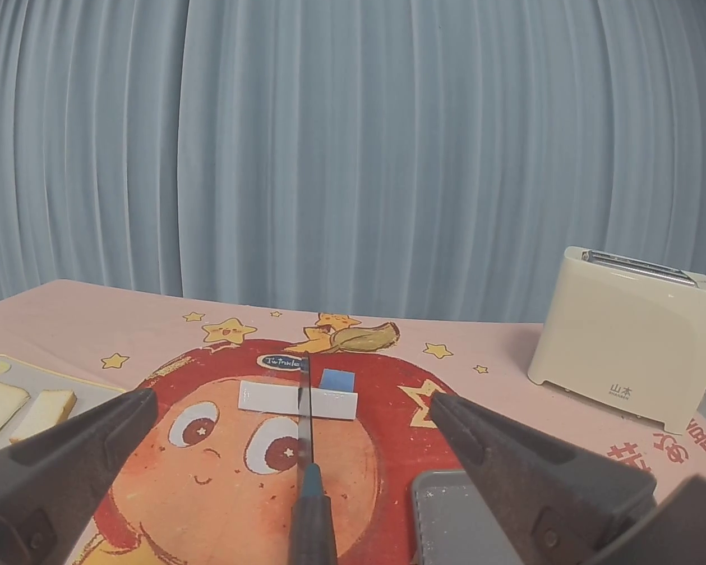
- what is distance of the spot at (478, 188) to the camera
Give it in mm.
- Around 881 mm.
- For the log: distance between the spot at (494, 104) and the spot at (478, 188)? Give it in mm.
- Around 275 mm.
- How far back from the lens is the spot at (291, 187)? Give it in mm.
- Around 899 mm.
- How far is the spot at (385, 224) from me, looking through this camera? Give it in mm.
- Around 927 mm.
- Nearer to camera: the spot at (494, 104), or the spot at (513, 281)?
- The spot at (494, 104).
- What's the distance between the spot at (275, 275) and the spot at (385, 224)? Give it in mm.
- Around 419 mm.
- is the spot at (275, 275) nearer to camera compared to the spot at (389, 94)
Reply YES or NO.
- NO.
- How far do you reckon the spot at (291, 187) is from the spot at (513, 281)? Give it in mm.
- Around 822 mm.
